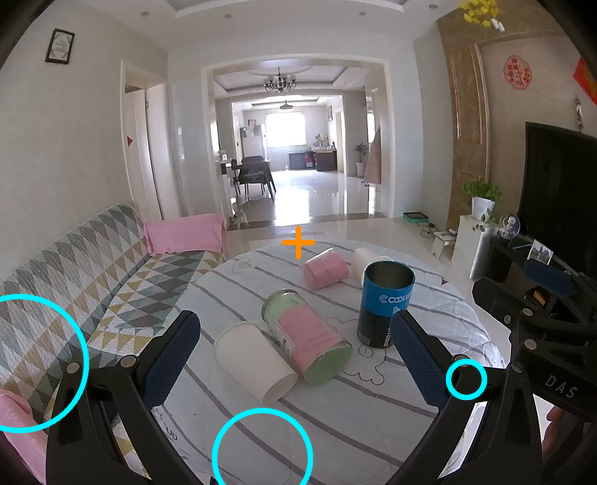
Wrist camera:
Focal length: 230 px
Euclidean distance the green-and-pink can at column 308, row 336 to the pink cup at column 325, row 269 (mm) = 177
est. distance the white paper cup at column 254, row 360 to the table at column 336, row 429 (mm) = 120
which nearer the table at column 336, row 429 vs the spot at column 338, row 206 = table at column 336, row 429
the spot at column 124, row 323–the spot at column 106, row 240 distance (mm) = 567
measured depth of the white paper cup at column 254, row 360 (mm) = 224
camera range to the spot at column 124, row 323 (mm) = 793
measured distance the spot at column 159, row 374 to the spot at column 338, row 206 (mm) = 3743
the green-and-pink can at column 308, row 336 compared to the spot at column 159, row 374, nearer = spot at column 159, row 374
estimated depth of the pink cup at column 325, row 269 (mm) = 408
